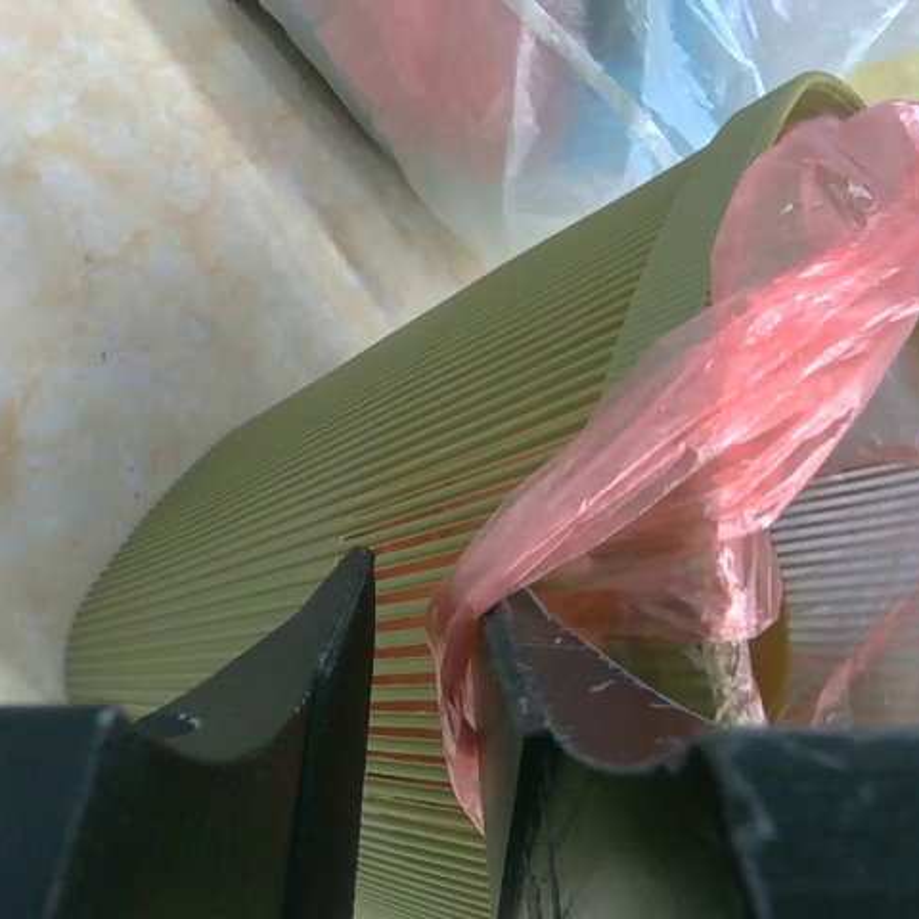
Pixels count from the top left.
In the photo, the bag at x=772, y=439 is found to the right of the gripper.
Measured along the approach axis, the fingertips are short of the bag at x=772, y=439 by 1.0 cm.
